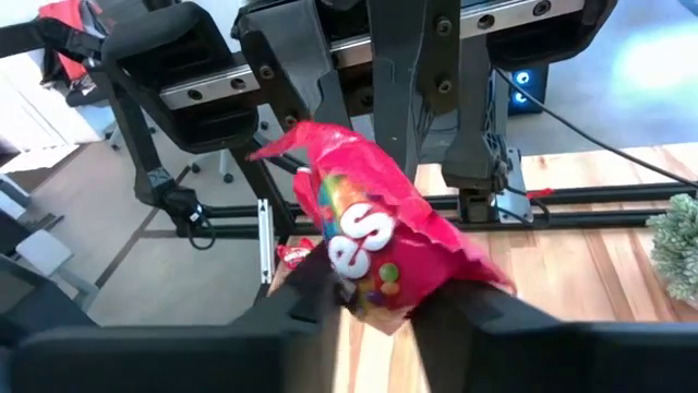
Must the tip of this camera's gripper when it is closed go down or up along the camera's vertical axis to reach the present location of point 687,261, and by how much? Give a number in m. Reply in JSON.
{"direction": "down", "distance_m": 0.054}

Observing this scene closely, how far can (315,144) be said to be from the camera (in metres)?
0.098

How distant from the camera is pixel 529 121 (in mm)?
2058

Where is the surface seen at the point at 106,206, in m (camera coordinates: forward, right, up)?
(2.658, -1.826, -0.095)

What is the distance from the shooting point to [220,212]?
80.5 centimetres

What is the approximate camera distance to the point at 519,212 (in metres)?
0.578

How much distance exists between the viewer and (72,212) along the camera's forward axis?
8.981 feet

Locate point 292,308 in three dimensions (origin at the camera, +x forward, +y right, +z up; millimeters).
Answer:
(63, -10, -20)

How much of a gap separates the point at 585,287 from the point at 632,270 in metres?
0.070

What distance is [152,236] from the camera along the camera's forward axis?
7.345 feet

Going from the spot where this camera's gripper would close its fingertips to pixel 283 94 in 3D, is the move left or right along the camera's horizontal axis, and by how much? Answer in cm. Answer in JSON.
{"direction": "left", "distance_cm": 3.4}

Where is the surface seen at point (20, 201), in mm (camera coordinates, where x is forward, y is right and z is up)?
(2937, -2745, -60)

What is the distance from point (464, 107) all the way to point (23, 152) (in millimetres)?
4765

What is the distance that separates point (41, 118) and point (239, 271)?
3.048m

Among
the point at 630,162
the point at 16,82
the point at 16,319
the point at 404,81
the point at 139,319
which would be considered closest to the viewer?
the point at 404,81

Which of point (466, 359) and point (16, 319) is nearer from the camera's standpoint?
point (466, 359)

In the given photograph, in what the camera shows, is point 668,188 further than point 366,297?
Yes

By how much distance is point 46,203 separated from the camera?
2.965 m

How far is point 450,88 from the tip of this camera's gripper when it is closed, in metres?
0.071

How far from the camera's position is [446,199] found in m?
0.657

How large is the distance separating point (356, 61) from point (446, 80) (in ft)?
0.116

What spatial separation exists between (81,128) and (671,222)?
4317 millimetres

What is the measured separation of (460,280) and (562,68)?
2.883 metres

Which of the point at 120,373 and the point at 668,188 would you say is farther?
the point at 668,188

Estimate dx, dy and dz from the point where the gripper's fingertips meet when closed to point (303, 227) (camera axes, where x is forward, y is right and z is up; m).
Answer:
(0.599, -0.098, -0.048)

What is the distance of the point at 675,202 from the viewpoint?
0.415m

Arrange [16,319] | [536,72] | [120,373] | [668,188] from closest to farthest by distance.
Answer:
[120,373]
[668,188]
[16,319]
[536,72]
